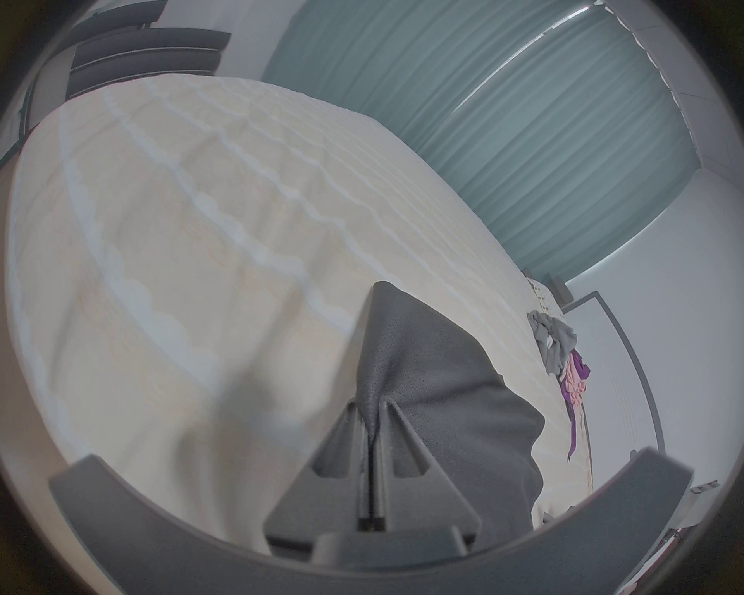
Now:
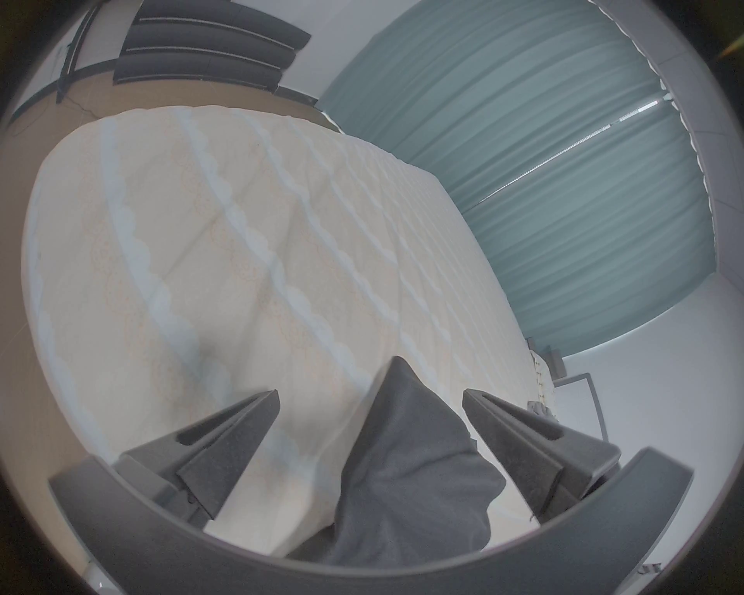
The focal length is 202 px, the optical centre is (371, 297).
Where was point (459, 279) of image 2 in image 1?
[377, 160]
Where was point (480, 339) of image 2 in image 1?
[412, 206]
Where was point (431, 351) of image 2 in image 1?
[278, 161]
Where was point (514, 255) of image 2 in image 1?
[483, 181]
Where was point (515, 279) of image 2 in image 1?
[492, 207]
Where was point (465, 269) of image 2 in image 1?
[395, 164]
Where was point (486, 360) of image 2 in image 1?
[424, 225]
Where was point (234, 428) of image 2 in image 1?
on the gripper
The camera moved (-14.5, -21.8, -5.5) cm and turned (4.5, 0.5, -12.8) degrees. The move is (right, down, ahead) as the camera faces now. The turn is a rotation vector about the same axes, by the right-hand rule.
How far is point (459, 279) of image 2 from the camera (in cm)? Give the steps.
Same point in image 1: (377, 160)
Lens distortion: too large to triangulate
Depth ≈ 47.4 cm
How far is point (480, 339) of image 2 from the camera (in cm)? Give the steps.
Same point in image 1: (412, 206)
Lens distortion: too large to triangulate
Depth ≈ 42.4 cm
